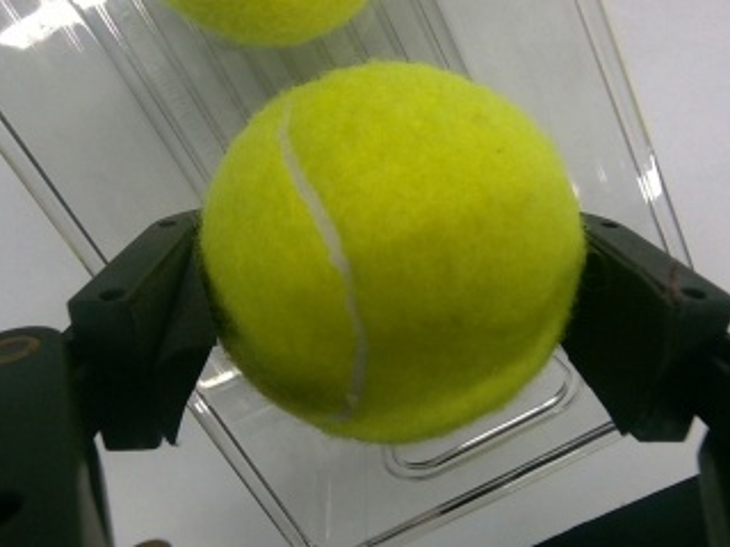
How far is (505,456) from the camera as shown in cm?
19.6

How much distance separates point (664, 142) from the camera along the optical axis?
0.166 meters

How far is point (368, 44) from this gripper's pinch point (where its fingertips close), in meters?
0.077

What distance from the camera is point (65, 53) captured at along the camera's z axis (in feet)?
0.470

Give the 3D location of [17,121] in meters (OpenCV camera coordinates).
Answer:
(-0.105, -0.046, 0.147)

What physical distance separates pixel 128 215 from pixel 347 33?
0.293ft

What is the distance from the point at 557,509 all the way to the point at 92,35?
0.790ft

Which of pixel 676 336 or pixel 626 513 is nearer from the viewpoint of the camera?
pixel 676 336

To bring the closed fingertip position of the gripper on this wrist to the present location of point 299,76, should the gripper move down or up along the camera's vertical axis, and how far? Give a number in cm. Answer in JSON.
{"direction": "up", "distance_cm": 5.6}

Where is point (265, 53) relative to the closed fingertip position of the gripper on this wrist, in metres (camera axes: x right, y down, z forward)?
(-0.034, -0.061, 0.040)

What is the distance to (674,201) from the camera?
0.565 ft

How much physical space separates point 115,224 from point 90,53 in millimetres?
51

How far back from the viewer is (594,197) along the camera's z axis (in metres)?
0.170

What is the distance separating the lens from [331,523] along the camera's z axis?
0.199 metres

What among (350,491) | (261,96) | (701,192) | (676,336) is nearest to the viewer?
(676,336)

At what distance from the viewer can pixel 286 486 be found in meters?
0.192

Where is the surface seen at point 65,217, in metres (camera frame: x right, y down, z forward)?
(-0.096, -0.018, 0.156)

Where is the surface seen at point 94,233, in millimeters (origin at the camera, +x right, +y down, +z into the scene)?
(-87, -13, 158)

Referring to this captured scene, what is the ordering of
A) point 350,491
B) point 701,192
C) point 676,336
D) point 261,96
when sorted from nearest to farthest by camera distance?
point 676,336
point 261,96
point 701,192
point 350,491

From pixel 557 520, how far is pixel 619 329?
15.9cm

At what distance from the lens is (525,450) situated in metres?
0.196

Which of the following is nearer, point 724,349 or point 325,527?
point 724,349

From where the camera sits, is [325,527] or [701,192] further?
[325,527]

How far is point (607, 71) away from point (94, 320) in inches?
6.38

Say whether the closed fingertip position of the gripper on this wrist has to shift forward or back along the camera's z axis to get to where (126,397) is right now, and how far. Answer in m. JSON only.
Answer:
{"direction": "back", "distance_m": 0.033}

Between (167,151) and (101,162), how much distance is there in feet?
0.068

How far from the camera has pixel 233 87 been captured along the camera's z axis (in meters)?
0.150
